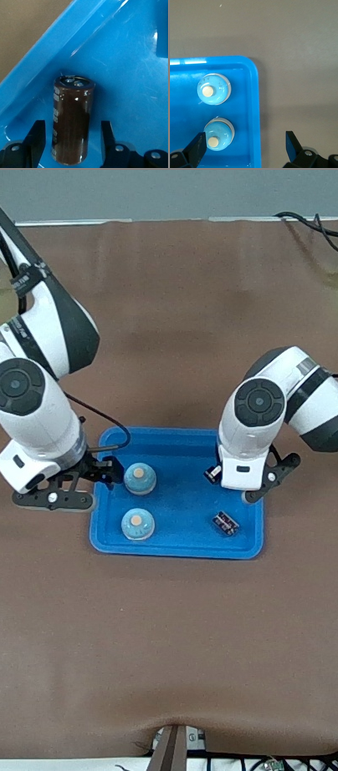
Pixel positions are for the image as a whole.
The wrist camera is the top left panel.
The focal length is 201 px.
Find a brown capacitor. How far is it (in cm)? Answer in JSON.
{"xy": [71, 126], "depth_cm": 13.7}
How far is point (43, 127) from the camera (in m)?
0.15
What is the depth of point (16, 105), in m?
0.15
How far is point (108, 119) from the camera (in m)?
0.17
